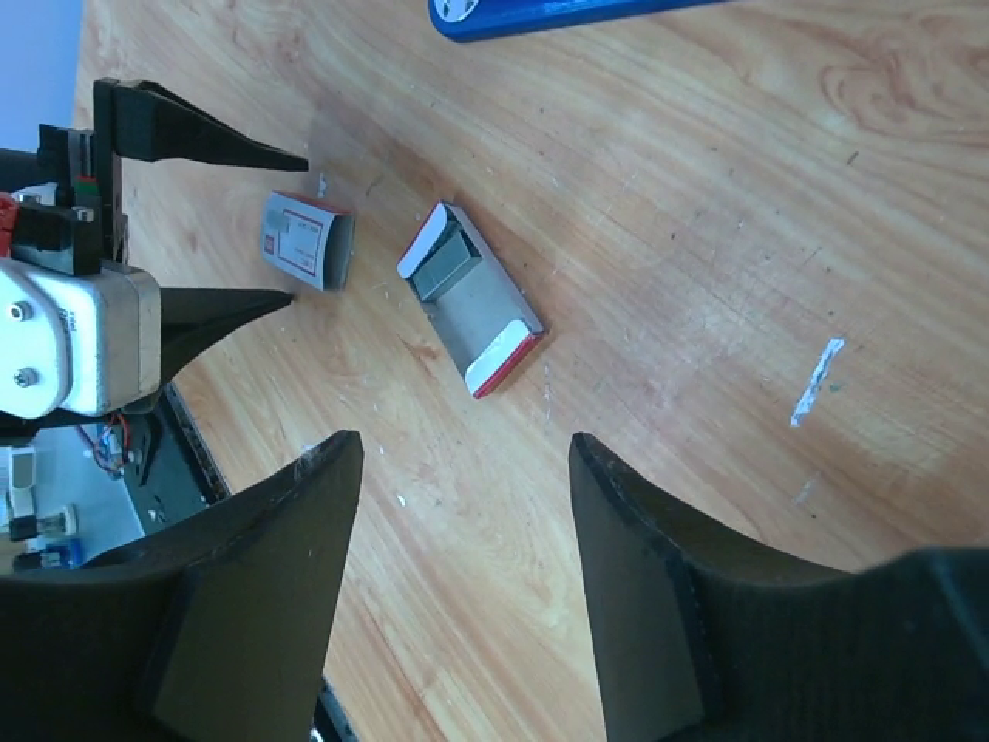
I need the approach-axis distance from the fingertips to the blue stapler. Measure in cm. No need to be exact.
16 centimetres.
